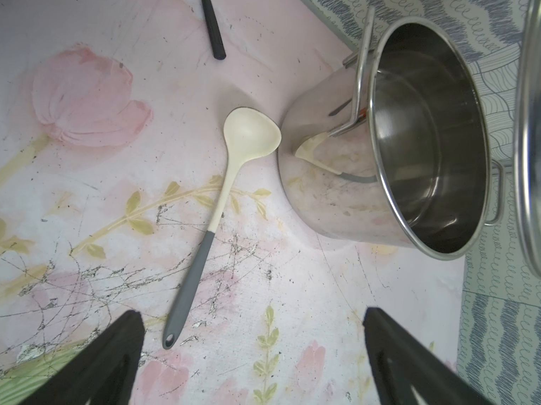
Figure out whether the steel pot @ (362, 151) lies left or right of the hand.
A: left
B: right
B: right
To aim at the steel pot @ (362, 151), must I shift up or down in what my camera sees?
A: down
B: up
B: up
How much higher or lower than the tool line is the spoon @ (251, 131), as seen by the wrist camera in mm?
6 mm up
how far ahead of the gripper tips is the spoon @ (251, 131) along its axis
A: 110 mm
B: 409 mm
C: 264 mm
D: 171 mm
C: 264 mm
